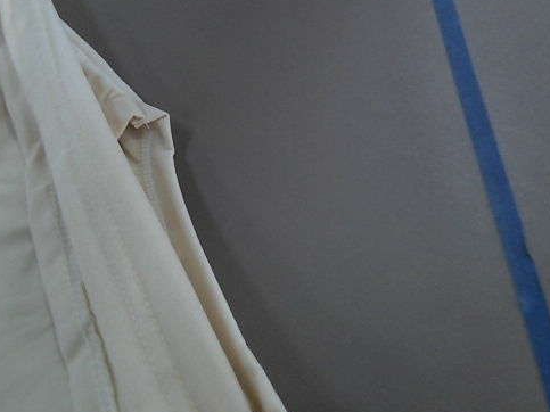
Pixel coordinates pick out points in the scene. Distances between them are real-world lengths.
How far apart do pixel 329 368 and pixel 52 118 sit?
0.162 m

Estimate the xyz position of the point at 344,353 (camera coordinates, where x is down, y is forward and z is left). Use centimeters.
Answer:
(5.7, 20.7, -2.7)

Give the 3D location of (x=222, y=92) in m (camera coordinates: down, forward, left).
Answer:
(-0.058, 0.269, 0.027)

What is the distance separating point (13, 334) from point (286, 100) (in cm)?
16.6

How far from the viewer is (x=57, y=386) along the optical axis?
0.212m

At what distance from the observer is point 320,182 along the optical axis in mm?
240

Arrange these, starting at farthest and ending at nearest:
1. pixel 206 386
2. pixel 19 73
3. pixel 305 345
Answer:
1. pixel 19 73
2. pixel 305 345
3. pixel 206 386

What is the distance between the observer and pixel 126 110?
254mm

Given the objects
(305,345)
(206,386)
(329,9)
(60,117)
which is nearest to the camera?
(206,386)

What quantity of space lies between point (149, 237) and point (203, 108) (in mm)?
86

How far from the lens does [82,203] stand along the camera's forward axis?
21.5 cm

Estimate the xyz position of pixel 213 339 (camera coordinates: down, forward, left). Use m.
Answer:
(0.049, 0.192, 0.023)

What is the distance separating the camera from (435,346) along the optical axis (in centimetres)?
20.4

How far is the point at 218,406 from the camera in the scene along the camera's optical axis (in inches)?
7.19

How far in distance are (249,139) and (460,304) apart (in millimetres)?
119

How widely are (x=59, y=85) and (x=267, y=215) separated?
11.3cm

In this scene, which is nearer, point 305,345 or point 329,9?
point 305,345

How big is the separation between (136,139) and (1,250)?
0.081 meters

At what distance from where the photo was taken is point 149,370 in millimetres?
189

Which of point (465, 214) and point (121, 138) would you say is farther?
point (121, 138)

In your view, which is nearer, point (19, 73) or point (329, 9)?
point (19, 73)

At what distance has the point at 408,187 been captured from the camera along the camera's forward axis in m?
0.234

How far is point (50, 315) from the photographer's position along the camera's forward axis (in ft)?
0.736
